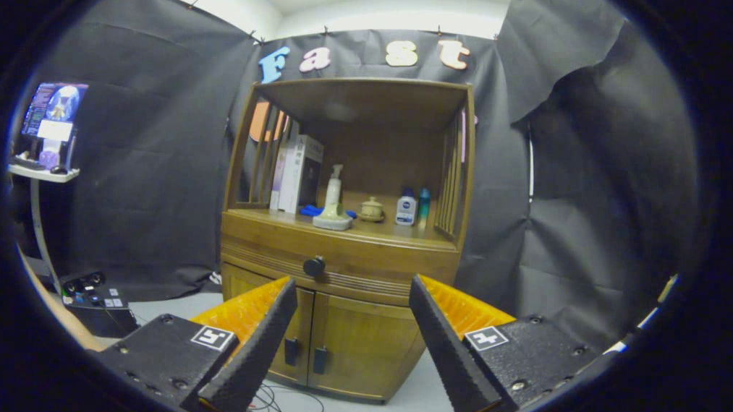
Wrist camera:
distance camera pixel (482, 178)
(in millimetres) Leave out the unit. 1004
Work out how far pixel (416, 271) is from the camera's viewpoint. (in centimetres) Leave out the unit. 43.4
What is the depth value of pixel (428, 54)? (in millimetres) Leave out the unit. 1089
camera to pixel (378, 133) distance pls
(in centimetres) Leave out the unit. 80.7
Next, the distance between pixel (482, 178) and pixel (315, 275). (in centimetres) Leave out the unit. 91.6
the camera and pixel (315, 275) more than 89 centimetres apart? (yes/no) No
